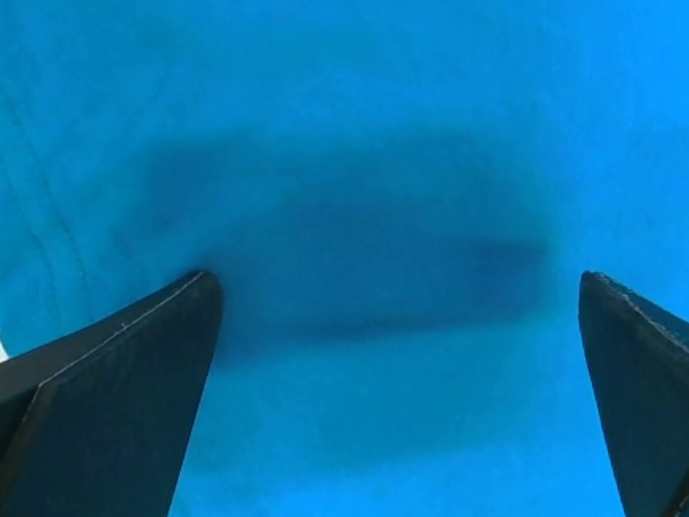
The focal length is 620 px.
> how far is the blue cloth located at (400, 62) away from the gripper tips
5.2 centimetres
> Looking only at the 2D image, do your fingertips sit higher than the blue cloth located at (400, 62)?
no
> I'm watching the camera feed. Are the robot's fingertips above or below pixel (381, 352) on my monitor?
above
